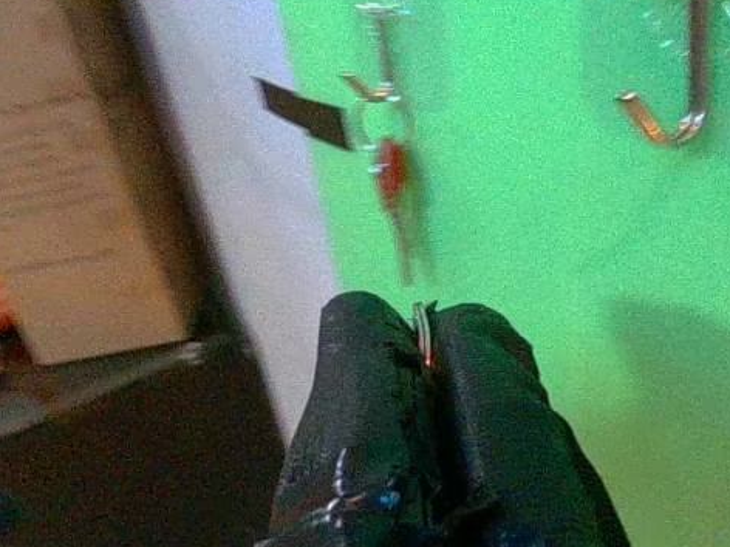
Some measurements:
Between the keys at (395, 198) and the spot at pixel (59, 37), the one more in the foreground is the keys at (395, 198).
Relative to the camera, the spot at pixel (647, 93) sits at a depth of eleven centimetres.
As the crow flies, the spot at pixel (399, 424) to the keys at (395, 198) is fourteen centimetres.
Depth-wise, of the spot at pixel (116, 146) and the spot at pixel (480, 336), the nearer is the spot at pixel (480, 336).
Looking through the camera, the spot at pixel (678, 362) is about thirteen centimetres away.
In this image, the depth of the spot at pixel (560, 272) is roughly fifteen centimetres.
